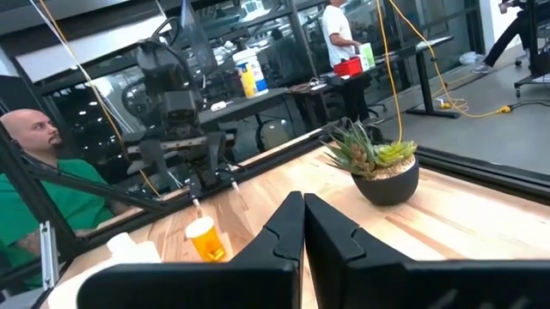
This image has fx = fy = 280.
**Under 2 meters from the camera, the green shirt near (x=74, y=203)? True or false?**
True

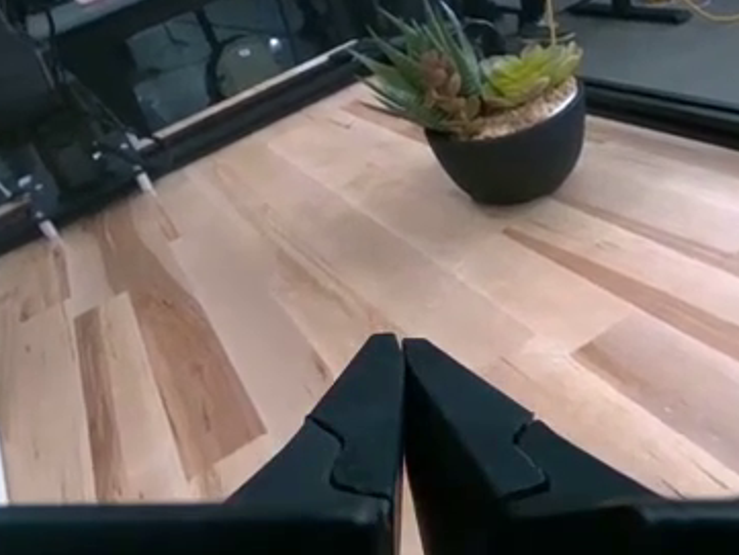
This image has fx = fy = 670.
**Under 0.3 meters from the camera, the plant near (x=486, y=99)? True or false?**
False

